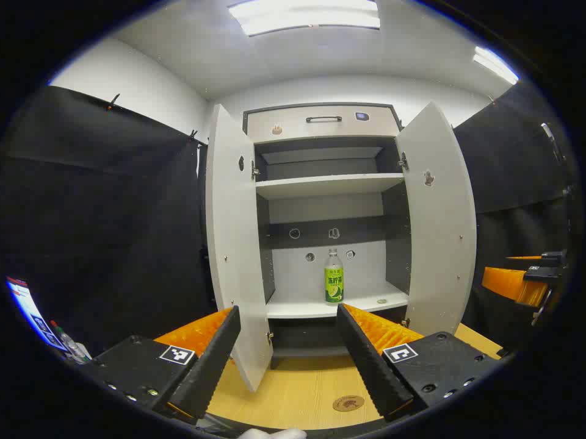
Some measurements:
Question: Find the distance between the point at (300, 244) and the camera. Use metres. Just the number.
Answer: 0.772

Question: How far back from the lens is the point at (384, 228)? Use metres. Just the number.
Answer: 0.756

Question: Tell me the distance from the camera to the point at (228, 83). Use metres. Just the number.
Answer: 1.427

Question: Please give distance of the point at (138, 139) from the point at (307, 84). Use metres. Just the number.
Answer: 1.582

